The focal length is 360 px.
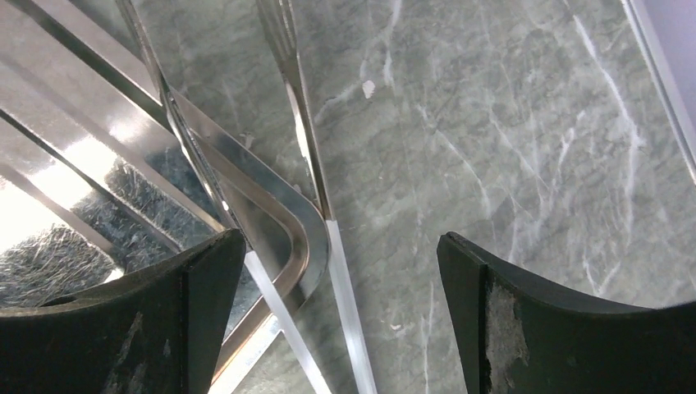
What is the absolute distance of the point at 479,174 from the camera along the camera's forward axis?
227 mm

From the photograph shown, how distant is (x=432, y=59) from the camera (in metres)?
0.223

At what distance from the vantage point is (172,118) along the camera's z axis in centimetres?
19.6

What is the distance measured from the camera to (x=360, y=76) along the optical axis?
215mm

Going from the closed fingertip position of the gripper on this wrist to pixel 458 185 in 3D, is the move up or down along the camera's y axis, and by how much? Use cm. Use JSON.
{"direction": "up", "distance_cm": 2.5}

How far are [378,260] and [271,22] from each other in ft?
0.505

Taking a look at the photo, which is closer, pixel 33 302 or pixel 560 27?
pixel 33 302

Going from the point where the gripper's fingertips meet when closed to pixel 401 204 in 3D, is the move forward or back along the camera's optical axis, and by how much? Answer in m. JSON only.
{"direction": "forward", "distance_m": 0.069}

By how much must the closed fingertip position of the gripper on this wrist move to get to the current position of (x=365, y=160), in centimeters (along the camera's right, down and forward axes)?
(1.2, -4.0, 6.5)

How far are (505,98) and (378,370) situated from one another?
0.621ft

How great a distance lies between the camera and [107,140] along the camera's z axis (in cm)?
19.1

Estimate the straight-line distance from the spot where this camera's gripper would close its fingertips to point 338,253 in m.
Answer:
0.064

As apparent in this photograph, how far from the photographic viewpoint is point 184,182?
19.7cm

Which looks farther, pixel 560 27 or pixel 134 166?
pixel 560 27

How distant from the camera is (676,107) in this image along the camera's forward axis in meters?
0.256

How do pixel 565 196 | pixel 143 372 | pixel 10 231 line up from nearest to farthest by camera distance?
pixel 143 372 < pixel 10 231 < pixel 565 196

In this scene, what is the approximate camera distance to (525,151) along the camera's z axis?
23.3cm

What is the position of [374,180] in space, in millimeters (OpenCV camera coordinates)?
(12, -9, 215)

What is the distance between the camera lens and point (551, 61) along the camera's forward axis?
0.778 ft

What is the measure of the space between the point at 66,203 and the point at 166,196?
0.165ft

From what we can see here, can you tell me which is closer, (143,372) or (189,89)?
(143,372)

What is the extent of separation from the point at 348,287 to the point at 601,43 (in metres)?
0.239

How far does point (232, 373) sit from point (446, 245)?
5.74 inches

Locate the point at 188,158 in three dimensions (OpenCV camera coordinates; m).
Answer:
(-0.092, -0.021, 0.197)

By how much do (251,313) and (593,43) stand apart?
0.285 meters

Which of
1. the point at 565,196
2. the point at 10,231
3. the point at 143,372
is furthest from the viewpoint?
the point at 565,196

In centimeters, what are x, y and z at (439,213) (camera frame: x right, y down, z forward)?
(5.3, 1.2, 22.2)
